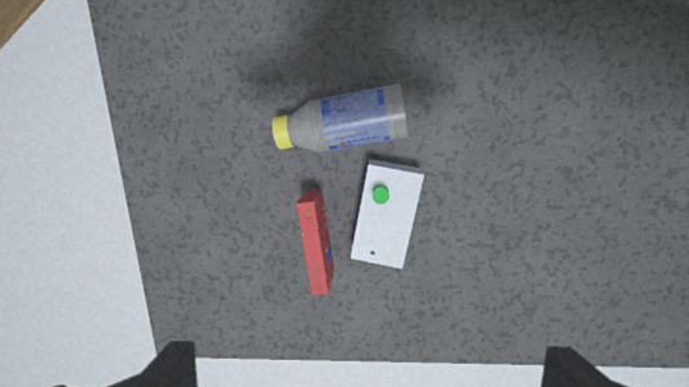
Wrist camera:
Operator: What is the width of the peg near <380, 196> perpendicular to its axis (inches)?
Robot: 0.6 inches.
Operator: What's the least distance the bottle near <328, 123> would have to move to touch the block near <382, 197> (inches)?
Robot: 0.7 inches.
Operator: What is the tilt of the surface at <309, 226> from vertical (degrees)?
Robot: 89 deg.
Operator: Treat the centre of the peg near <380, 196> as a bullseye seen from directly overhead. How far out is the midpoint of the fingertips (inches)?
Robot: 0.3 inches.
